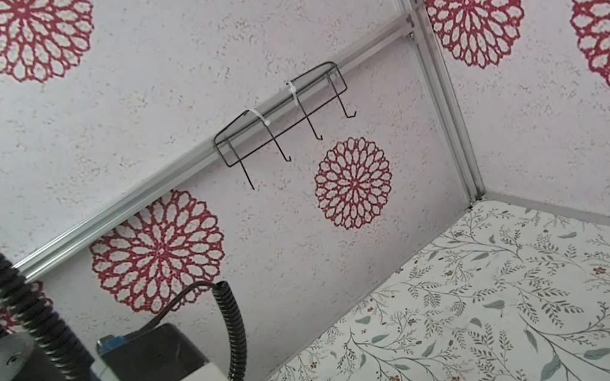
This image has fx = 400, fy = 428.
Q: Which lies at a shorter distance from the camera: the spot at pixel 404,371 or the spot at pixel 196,192?
Options: the spot at pixel 196,192 | the spot at pixel 404,371
A: the spot at pixel 404,371
Q: Depth to the spot at pixel 137,204, please.
Options: 642 millimeters | 912 millimeters
A: 642 millimeters
Q: Quick one: depth of the spot at pixel 435,68?
Options: 1255 millimeters | 798 millimeters | 1975 millimeters | 3107 millimeters
A: 798 millimeters
Q: depth from camera for the spot at pixel 350,314
Options: 731 millimeters | 1157 millimeters
A: 731 millimeters
